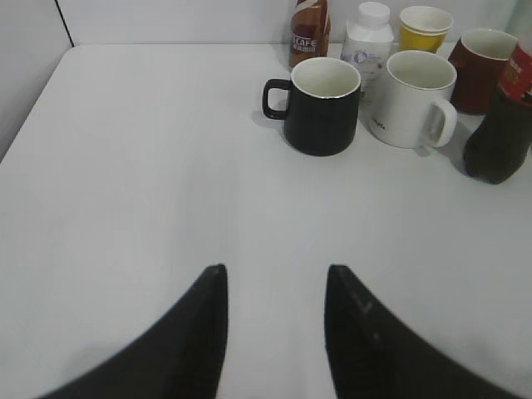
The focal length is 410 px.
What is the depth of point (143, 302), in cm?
36.3
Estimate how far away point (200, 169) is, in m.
0.477
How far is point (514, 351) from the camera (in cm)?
34.0
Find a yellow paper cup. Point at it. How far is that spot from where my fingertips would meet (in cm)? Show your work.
Where the fingertips would meet: pixel (275, 306), depth ≈ 12.0 cm
Yellow paper cup: pixel (424, 27), depth ≈ 58.8 cm
Ahead = object depth - fingertip depth = 58.8 - 12.0 = 46.8 cm
Right of the fingertips ≈ 22.3 cm
Down from the fingertips ≈ -26.1 cm
Straight-line distance = sqrt(ahead^2 + right^2 + down^2) = sqrt(46.8^2 + 22.3^2 + (-26.1)^2) = 58.0 cm
